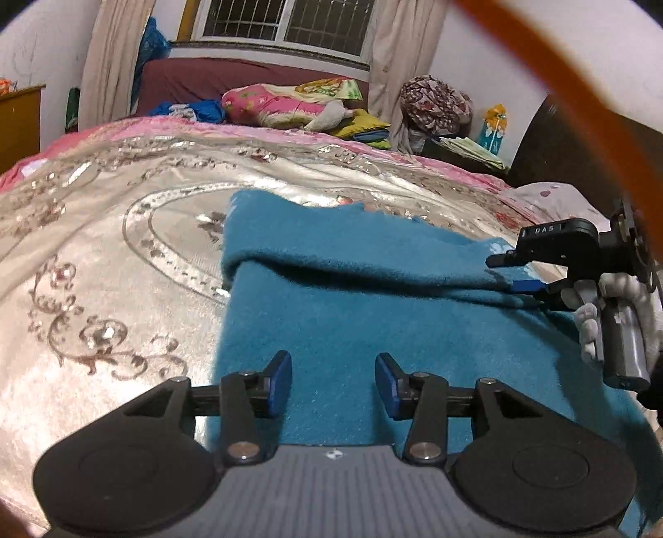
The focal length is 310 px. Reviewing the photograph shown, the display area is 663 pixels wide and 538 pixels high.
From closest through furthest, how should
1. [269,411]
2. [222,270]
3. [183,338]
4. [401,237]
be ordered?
1. [269,411]
2. [183,338]
3. [222,270]
4. [401,237]

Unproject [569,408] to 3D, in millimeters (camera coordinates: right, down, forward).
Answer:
(212, 108, 203)

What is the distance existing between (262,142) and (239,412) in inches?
32.13

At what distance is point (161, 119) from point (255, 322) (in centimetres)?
117.5

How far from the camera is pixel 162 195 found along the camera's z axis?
354mm

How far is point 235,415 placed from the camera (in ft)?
0.244

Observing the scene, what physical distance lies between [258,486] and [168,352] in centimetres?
15.3

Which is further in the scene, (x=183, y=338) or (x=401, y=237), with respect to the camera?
(x=401, y=237)

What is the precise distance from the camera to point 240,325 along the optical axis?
18.3 centimetres

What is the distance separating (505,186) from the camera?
118.2 centimetres

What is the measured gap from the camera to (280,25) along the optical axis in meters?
1.639

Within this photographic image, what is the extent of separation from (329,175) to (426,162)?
79.6 cm

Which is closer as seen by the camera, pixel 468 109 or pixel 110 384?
pixel 110 384

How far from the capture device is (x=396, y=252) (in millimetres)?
311

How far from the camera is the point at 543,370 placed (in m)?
0.236

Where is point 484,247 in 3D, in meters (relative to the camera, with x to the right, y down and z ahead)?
(0.235, -0.064, 0.442)

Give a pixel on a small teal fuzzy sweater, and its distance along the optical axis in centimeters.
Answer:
[352,306], 24.1 centimeters

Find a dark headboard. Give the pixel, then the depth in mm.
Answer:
[580,152], 963 mm

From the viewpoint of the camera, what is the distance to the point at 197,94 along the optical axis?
1.572 metres
